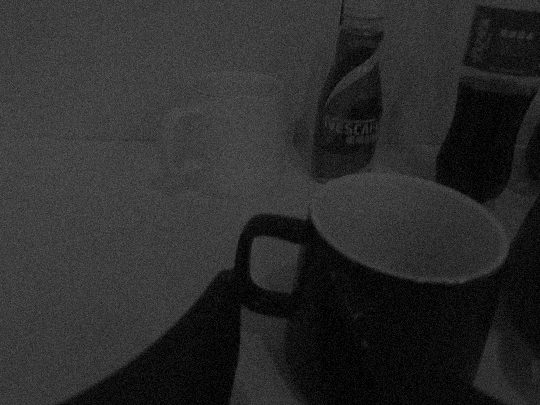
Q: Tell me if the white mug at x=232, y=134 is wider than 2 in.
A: yes
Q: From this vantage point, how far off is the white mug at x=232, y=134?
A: 12.9 in
